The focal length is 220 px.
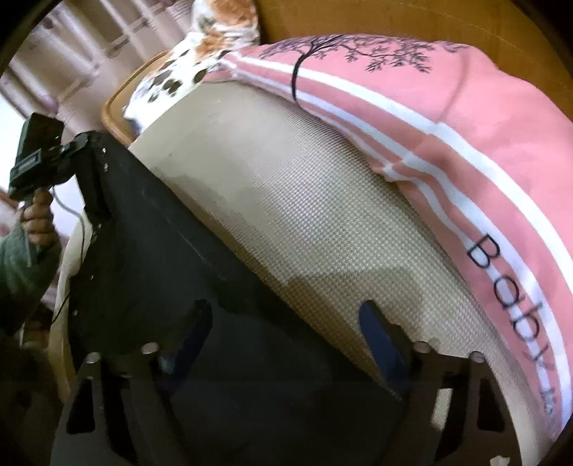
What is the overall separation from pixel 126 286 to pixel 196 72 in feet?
1.771

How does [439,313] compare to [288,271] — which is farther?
[288,271]

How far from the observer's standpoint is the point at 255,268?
17.4cm

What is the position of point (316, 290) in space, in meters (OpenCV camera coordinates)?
(0.022, 0.033, 0.151)

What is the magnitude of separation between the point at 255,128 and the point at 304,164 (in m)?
0.100

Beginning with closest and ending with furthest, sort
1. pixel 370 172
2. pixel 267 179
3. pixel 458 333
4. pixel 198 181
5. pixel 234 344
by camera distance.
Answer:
pixel 458 333, pixel 234 344, pixel 370 172, pixel 267 179, pixel 198 181

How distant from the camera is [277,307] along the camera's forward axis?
0.146 metres

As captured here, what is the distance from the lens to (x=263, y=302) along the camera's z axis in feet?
0.490

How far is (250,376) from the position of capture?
138mm

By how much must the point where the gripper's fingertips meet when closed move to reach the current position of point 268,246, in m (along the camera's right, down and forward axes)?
(-0.015, -0.034, 0.049)

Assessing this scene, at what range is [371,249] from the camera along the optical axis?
0.150 metres

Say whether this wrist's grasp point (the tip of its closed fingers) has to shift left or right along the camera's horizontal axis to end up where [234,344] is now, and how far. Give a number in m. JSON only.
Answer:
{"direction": "left", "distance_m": 0.039}

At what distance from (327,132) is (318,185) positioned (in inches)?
2.86

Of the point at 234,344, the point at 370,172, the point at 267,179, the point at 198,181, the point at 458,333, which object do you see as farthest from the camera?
the point at 198,181

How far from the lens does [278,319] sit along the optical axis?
144 millimetres

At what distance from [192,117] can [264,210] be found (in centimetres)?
29.6

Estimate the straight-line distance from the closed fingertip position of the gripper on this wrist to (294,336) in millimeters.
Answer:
28

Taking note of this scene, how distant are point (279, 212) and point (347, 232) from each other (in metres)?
0.060

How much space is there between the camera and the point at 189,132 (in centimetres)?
31.4

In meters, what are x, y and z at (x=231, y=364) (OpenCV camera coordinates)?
(-0.041, 0.091, 0.144)

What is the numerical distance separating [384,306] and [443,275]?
5.0 cm

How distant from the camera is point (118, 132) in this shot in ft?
2.017

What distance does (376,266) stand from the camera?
14.5 centimetres

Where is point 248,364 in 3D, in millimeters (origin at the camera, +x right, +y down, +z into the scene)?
(-27, 89, 142)

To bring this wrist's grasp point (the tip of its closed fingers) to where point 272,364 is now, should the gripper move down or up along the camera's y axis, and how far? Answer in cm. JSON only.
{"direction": "down", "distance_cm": 4.8}

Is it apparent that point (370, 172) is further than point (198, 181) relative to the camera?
No
